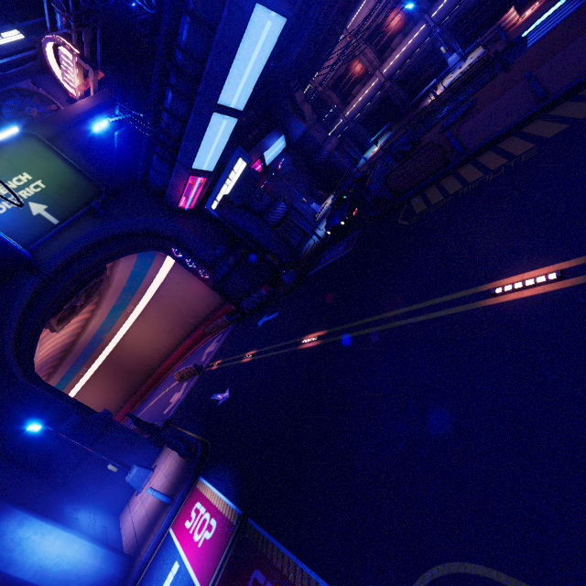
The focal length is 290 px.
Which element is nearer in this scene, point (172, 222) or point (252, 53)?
point (252, 53)

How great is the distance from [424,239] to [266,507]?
30.7ft

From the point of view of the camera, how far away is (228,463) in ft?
34.2

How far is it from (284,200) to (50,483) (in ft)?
87.5

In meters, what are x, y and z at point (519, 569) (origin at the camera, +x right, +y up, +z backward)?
(2.63, -3.21, -3.40)

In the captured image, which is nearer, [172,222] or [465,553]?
[465,553]

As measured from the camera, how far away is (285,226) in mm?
24078

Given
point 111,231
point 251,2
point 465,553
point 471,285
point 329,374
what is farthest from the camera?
point 111,231

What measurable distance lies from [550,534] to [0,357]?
70.5 feet

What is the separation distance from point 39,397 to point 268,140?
1081 inches

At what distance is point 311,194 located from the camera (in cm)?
3228

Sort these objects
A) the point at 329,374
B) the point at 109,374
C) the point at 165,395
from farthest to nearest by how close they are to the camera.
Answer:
the point at 109,374, the point at 165,395, the point at 329,374

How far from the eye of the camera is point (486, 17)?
22.2 m

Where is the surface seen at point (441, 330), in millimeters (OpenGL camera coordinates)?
(3442, -858, -6777)

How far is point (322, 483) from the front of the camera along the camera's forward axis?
650cm

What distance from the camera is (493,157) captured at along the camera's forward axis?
33.3 ft

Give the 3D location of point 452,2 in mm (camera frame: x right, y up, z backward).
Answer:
(11775, 21425, -21594)

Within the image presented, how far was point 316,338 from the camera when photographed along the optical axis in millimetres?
11422

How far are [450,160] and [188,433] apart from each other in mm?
18723

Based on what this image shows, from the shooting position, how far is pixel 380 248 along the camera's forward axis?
495 inches

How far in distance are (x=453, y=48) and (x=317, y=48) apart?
40.2 feet

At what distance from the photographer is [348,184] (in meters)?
19.1

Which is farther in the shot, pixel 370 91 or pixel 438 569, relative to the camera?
pixel 370 91
